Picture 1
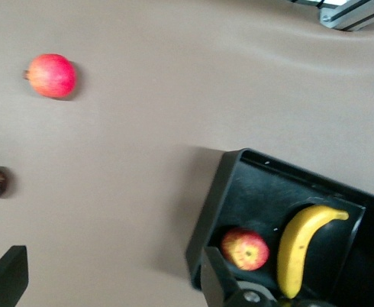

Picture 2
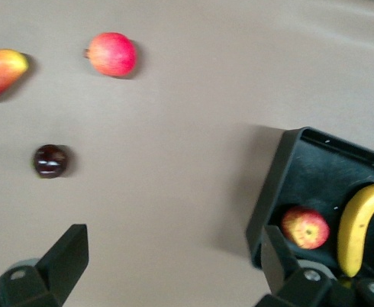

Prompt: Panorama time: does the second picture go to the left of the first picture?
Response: yes

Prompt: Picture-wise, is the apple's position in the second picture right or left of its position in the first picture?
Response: right

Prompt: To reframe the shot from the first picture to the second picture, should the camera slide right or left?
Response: left

